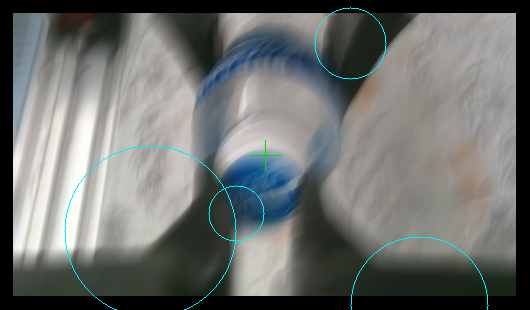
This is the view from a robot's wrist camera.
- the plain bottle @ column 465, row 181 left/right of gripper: Right
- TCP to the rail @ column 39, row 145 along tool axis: 7 in
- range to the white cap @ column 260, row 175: 6 in
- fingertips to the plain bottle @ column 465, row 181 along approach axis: 8 in
